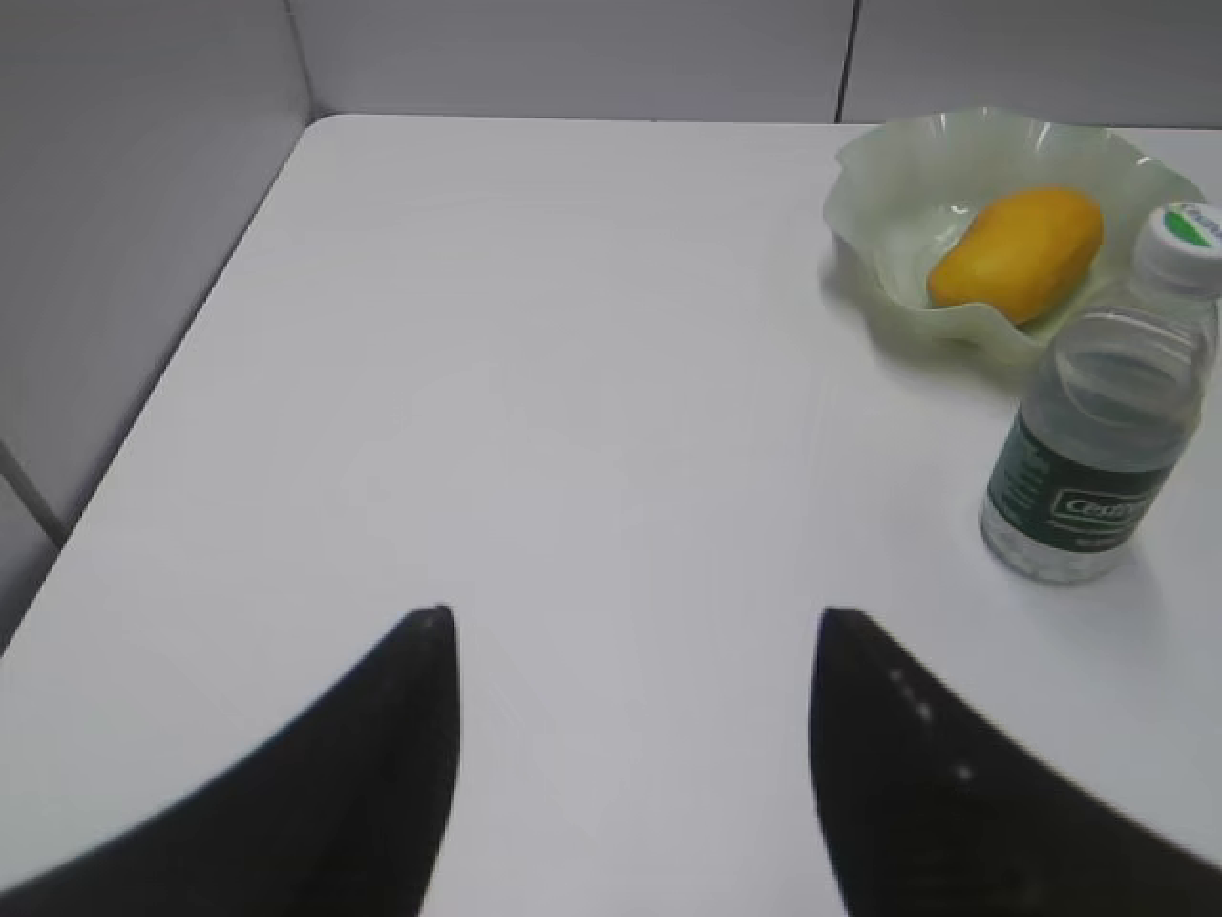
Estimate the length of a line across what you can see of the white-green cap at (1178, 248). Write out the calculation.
True size ≈ 3.0 cm
Endpoints: (1178, 203), (1178, 291)
Size in pixels = 291 - 203 = 88 px
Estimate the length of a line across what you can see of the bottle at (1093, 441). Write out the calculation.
True size ≈ 16.8 cm
Endpoints: (1027, 575), (1212, 206)
Size in pixels = sqrt((1212 - 1027)^2 + (575 - 206)^2) = 413 px
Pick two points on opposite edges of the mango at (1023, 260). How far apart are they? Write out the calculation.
True size ≈ 6.5 cm
Endpoints: (974, 219), (1066, 296)
Size in pixels = sqrt((1066 - 974)^2 + (296 - 219)^2) = 120 px
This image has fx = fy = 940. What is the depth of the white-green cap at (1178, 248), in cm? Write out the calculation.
Distance = focal length * true size / size in pixels = 940 * 3.0 / 88 = 32.0 cm
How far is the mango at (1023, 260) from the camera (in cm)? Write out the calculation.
Distance = focal length * true size / size in pixels = 940 * 6.5 / 120 = 50.9 cm
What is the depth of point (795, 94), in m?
0.681
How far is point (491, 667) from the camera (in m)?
0.384
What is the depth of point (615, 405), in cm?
48.8
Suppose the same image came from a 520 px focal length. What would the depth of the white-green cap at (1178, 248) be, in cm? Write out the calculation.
Distance = focal length * true size / size in pixels = 520 * 3.0 / 88 = 17.7 cm
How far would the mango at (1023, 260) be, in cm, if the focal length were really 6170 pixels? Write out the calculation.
Distance = focal length * true size / size in pixels = 6170 * 6.5 / 120 = 334.2 cm
